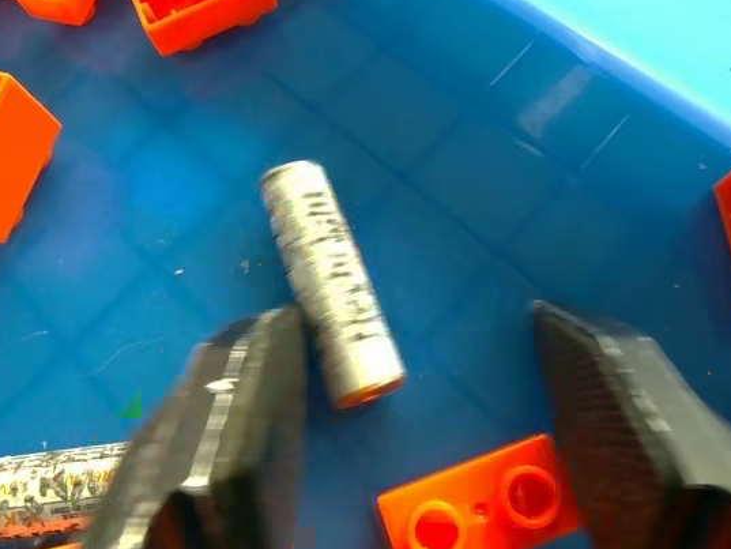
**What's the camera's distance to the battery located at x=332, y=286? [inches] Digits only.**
3.8

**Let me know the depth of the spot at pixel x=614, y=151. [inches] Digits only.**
4.3

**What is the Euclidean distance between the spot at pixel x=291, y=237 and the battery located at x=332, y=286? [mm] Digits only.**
13

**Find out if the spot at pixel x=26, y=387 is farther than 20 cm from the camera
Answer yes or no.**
No

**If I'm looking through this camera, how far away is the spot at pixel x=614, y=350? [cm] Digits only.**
7.9

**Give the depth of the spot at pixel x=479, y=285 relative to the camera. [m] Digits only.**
0.104

